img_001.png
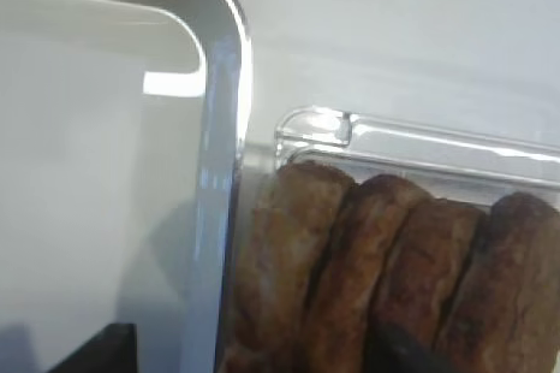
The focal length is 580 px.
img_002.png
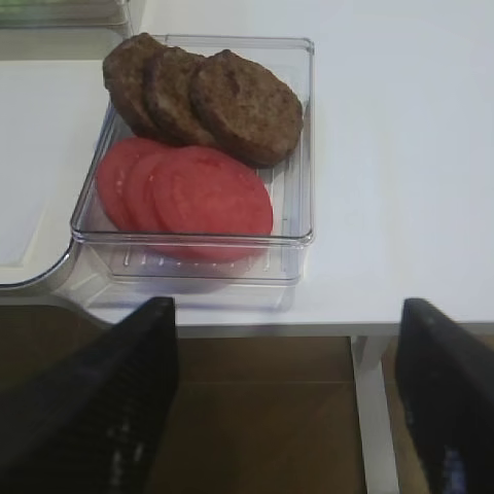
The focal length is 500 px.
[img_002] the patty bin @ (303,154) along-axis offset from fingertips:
26.6 centimetres.
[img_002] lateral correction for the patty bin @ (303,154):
Right.
